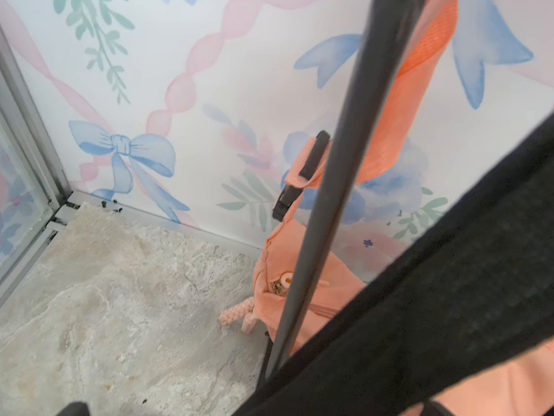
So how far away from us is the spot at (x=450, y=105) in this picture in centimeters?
Close to 30.5 cm.
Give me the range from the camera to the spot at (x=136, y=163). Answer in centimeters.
44.0 cm or so.
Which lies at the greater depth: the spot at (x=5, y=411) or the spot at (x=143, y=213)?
I'd go with the spot at (x=143, y=213).
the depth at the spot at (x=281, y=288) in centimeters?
That's 33.3 cm.
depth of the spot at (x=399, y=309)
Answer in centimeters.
Close to 8.3 cm.
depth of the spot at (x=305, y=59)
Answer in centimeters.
Roughly 30.3 cm.
